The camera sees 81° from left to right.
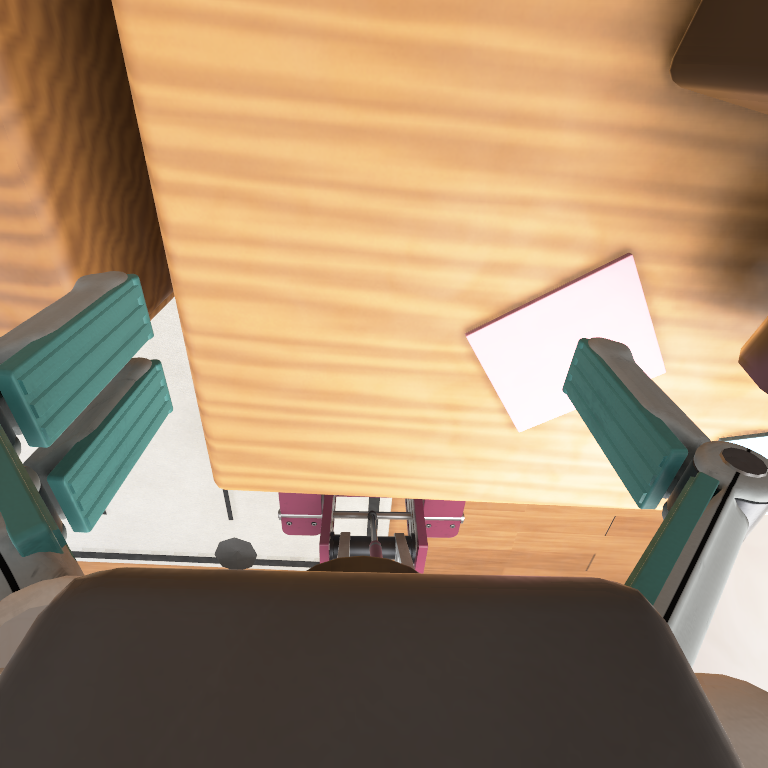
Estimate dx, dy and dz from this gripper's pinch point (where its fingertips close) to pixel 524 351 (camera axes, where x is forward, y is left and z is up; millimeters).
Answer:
(120, -83, 10)

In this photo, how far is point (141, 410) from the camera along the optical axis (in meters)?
0.123

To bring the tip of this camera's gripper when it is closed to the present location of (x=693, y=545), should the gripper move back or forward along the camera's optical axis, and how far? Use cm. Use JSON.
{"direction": "back", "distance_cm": 6.1}

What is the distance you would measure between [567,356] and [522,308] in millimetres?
42

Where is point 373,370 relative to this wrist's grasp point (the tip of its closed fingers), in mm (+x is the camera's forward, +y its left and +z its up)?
(132, 1, -1)

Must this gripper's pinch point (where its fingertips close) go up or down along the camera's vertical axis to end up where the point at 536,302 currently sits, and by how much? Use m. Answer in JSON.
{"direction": "up", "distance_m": 0.034}

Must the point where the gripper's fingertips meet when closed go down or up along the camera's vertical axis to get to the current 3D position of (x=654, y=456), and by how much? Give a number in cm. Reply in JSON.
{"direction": "down", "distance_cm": 2.4}

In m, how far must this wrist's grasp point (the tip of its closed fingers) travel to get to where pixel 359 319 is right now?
0.117

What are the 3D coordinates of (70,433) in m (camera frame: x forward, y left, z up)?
(0.103, 0.071, -0.011)

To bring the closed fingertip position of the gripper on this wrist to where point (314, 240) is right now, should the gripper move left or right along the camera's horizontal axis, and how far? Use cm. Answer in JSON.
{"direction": "left", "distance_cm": 3.0}

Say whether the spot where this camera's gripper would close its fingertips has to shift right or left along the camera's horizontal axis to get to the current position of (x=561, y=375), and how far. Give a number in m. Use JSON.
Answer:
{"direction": "right", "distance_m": 0.108}

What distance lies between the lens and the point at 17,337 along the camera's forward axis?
0.283 ft

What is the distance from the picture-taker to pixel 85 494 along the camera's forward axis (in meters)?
0.099

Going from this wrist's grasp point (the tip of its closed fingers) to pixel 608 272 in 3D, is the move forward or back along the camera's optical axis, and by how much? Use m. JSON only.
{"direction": "forward", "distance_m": 0.094}

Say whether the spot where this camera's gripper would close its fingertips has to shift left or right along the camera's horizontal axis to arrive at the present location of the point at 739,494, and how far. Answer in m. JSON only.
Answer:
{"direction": "right", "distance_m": 0.070}

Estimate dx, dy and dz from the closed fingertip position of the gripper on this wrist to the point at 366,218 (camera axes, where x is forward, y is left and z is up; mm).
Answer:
(84, 4, 71)

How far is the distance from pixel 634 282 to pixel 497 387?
0.291 feet

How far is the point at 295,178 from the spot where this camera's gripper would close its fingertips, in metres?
0.119

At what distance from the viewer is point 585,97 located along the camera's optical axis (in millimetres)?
188

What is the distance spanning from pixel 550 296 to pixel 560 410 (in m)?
0.077
